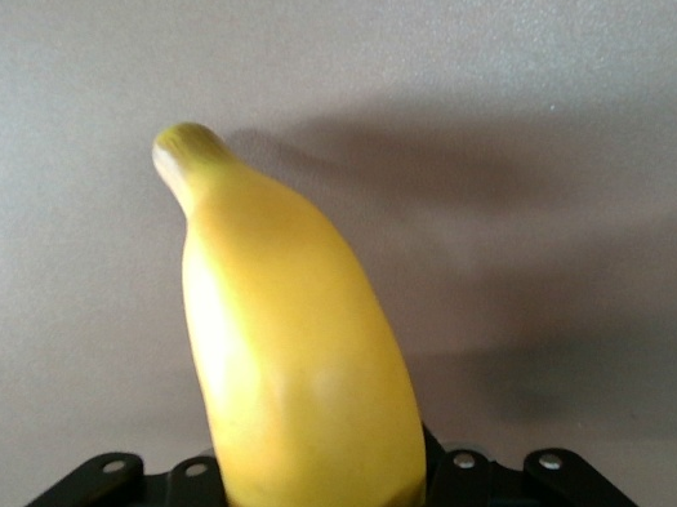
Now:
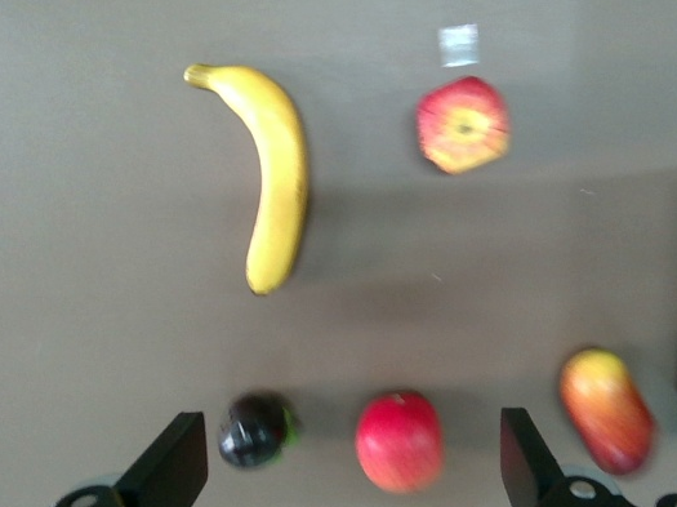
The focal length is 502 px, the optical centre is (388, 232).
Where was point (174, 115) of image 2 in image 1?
[115, 304]
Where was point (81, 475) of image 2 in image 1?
out of view
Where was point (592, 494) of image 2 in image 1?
on the gripper
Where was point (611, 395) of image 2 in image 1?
out of view
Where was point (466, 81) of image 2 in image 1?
out of view
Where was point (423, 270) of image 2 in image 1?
out of view
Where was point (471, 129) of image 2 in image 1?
out of view
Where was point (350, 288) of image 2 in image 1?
out of view
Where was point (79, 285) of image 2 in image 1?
out of view
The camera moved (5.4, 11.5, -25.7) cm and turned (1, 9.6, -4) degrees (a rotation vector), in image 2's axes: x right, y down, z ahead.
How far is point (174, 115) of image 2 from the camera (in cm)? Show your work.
Match in image 1: (115, 304)
Lens distortion: small
Without the rotation = (115, 304) rotated by (-1, -9.6, 4) degrees = (-13, 297)
Shift in x = -13 - 174 = -187 px
Pixels from centre = -13 - 388 = -401 px
Depth = (focal length * move right - pixels from centre * move ahead) / shift = (502 * 5.4 - (-401) * (-25.7)) / (-187) = (2710.8 - 10305.7) / (-187) = -7594.9 / (-187) = 40.6 cm
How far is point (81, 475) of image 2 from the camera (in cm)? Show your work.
Match in image 1: out of view, so can't triangulate
Estimated depth ~ 49.2 cm
